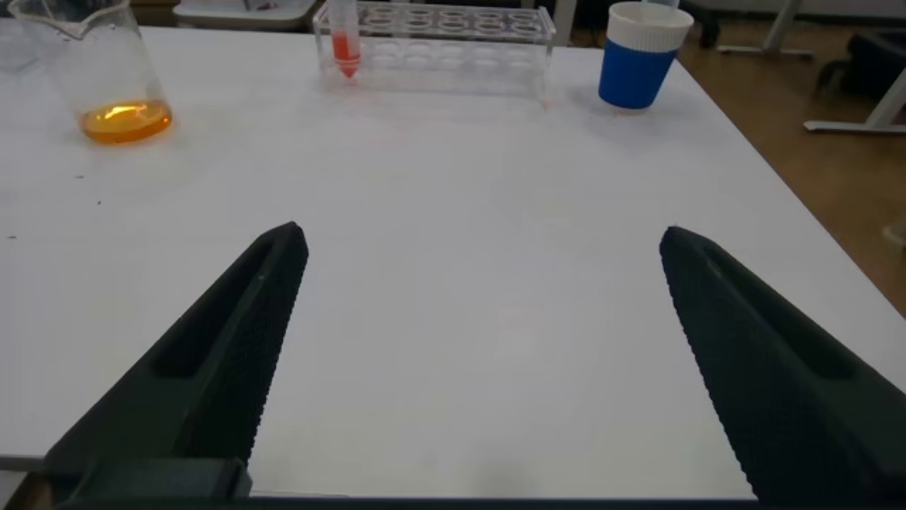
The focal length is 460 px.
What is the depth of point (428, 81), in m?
0.511
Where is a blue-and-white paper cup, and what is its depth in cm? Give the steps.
Location: (646, 26)
Edge pixels: (605, 50), (672, 61)
Apparent span = sqrt((672 - 605)^2 + (61 - 50)^2) = 68 px
Real span ≈ 6.5 cm
Depth = focal length * real span / apparent span = 460 * 6.5 / 68 = 44.0 cm
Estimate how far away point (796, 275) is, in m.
0.325
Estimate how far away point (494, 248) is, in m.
0.331
